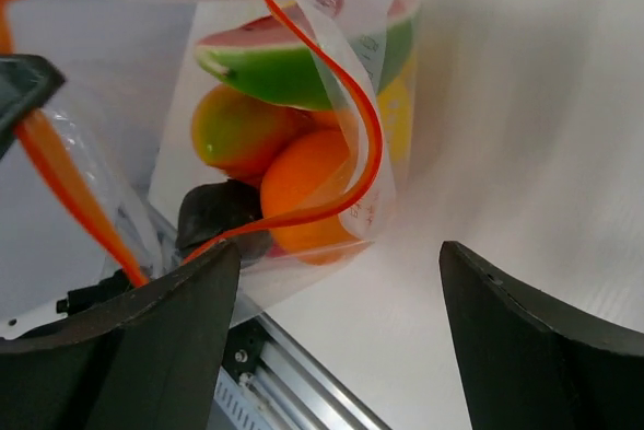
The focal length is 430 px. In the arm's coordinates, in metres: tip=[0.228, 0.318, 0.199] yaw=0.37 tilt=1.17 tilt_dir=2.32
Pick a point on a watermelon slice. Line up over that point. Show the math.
Watermelon slice: pixel (295, 61)
Spot straight below the gripper: (518, 253)
Offset right in the image ≈ -0.028 m
Offset up in the image ≈ 0.078 m
Image right, in the arm's axes = (cos(yaw), sin(yaw)) = (cos(0.37), sin(0.37)) = (0.932, 0.362)
Image up, in the arm's axes = (-sin(yaw), cos(yaw)) = (-0.362, 0.932)
Move = offset right × image right + offset up × image up = -0.028 × (0.932, 0.362) + 0.078 × (-0.362, 0.932) = (-0.054, 0.063) m
New position = tip + move = (0.228, 0.318) + (-0.054, 0.063) = (0.174, 0.381) m
Length of the move = √((-0.054)² + 0.063²) = 0.083 m
Lined up before moving (within 0.02 m)? 0.083 ≥ 0.02, so no
